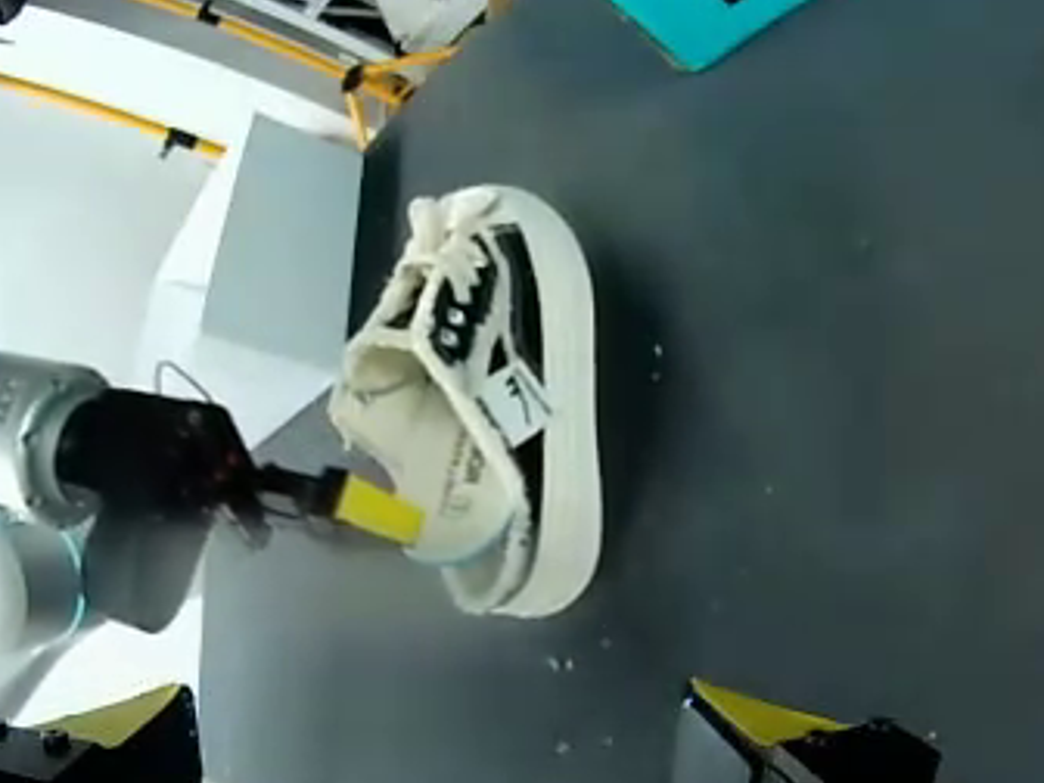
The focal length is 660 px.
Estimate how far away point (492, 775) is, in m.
0.333
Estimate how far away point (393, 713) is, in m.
0.423
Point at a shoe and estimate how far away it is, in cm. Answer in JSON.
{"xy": [470, 374], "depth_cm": 30.3}
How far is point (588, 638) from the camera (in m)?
0.303
